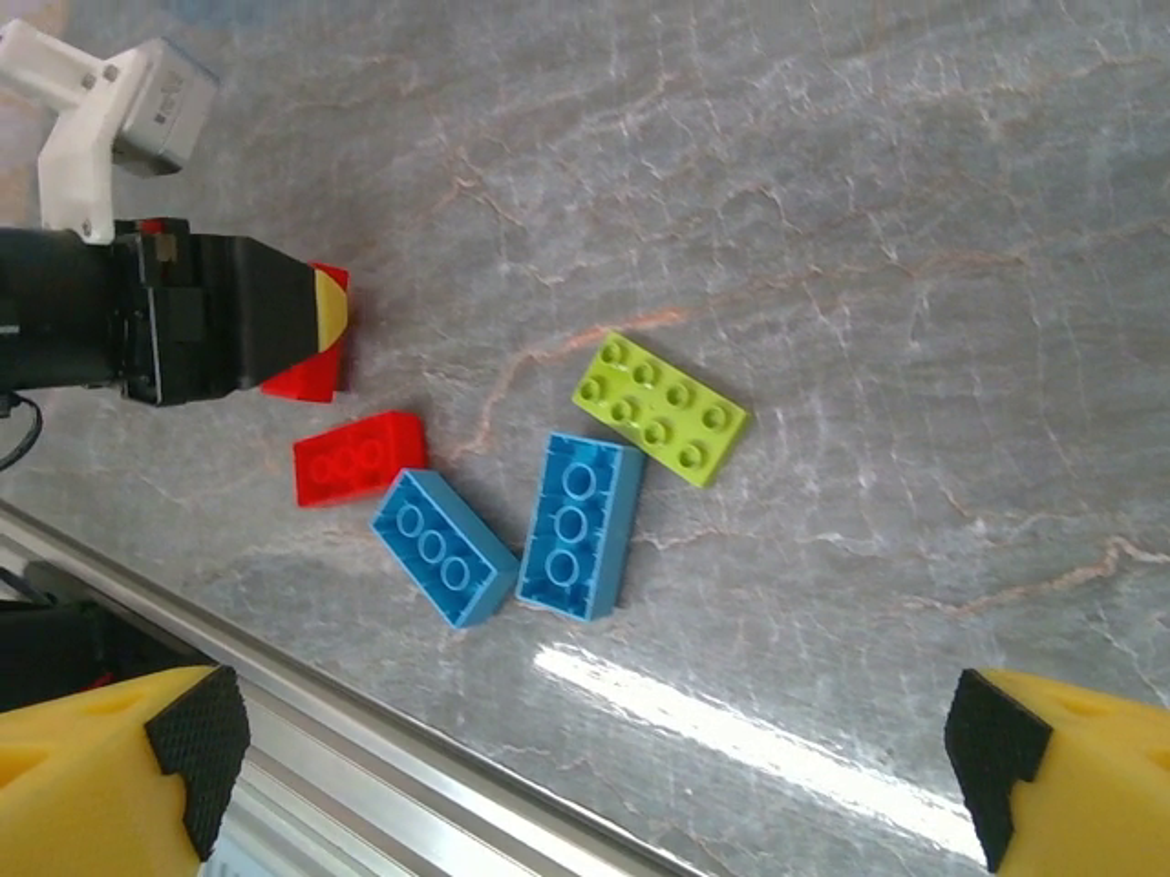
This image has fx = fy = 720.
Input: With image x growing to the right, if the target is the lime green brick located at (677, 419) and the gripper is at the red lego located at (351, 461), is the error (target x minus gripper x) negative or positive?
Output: Positive.
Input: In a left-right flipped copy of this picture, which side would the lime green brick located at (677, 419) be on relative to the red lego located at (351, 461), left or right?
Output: Left.
